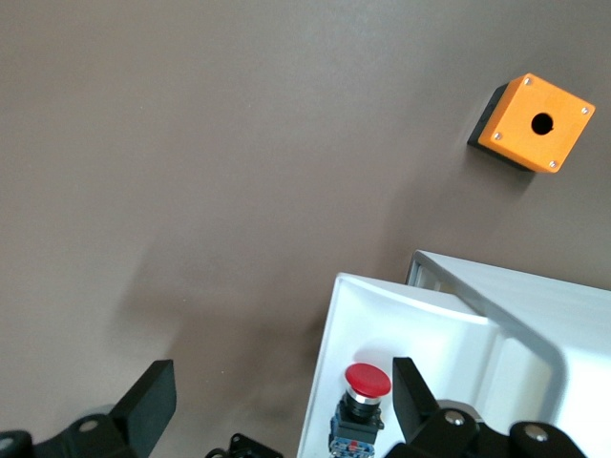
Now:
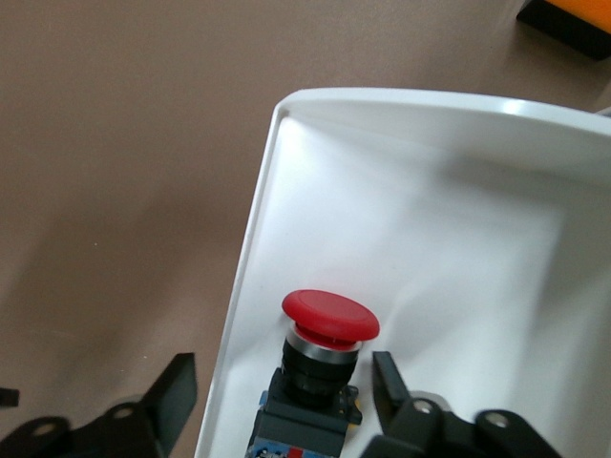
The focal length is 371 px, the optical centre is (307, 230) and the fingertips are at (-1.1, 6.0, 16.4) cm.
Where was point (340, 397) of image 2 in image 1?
[373, 416]
